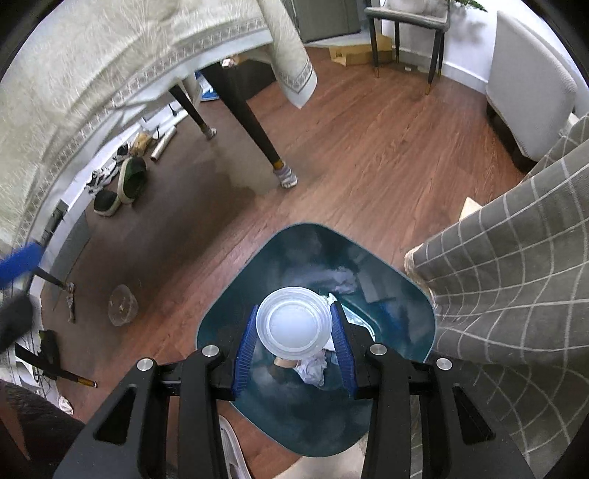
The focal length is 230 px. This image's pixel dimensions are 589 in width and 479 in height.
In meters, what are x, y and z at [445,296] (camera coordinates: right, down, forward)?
(0.233, 0.073, 0.284)

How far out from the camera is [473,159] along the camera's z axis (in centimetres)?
59.0

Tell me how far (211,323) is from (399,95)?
1.164 m

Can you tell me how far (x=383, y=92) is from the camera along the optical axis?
0.838m

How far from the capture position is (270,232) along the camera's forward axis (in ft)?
2.000

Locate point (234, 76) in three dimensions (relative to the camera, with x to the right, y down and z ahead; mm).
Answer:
(-290, -837, 841)

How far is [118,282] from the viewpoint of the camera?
65.3 centimetres

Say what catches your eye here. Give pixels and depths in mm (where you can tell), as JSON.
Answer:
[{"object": "grey plaid sofa", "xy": [515, 276]}, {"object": "bin", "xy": [398, 313], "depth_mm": 293}, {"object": "clear plastic cup", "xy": [123, 305]}]

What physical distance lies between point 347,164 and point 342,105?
1.290ft

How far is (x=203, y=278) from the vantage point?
58.9 cm

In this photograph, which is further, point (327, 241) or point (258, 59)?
point (258, 59)

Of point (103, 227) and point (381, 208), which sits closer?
point (381, 208)

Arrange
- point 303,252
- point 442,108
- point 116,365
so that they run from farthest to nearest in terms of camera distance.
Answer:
point 442,108 > point 116,365 > point 303,252

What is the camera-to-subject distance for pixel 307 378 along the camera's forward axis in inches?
15.94

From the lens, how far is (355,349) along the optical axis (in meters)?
0.080

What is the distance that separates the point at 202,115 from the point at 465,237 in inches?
51.73

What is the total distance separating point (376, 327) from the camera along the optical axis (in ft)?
1.441

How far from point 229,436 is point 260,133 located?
731 millimetres
